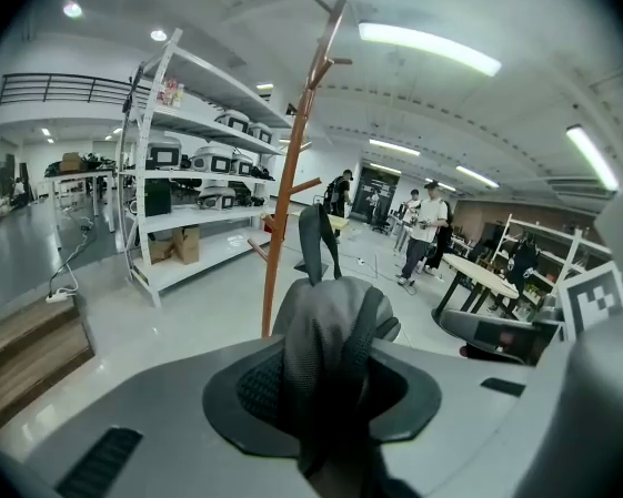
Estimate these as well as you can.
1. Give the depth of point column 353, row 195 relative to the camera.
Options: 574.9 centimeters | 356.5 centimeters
574.9 centimeters
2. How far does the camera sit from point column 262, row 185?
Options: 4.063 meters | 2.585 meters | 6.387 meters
2.585 meters
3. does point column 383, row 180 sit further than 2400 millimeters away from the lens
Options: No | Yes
Yes
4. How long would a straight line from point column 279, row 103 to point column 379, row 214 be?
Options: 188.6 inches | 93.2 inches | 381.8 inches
188.6 inches
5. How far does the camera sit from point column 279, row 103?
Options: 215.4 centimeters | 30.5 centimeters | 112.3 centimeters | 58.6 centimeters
215.4 centimeters
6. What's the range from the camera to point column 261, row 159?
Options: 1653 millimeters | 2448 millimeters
2448 millimeters
